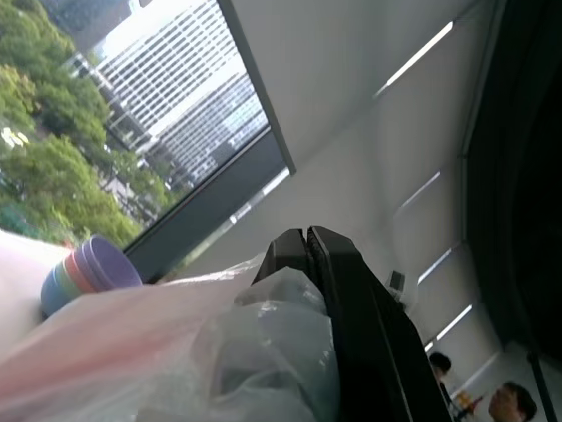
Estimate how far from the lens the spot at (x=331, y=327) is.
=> 0.066m
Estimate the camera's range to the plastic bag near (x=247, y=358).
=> 0.063m
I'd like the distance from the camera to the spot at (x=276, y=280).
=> 0.073m
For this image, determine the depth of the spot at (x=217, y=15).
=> 1.217m
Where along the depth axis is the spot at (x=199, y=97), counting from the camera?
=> 1.369m
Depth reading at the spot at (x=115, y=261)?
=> 0.620m
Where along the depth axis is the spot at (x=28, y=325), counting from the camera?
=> 0.502m
